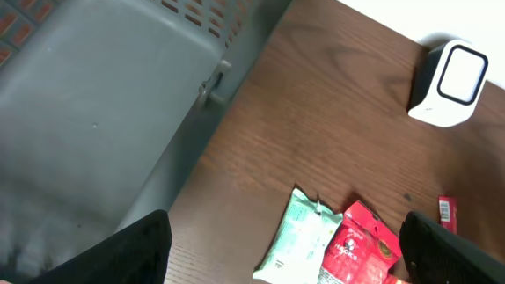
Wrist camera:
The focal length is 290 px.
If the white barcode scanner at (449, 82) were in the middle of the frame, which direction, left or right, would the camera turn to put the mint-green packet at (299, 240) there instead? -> left
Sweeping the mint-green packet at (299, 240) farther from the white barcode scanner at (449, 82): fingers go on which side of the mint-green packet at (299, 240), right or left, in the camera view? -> right
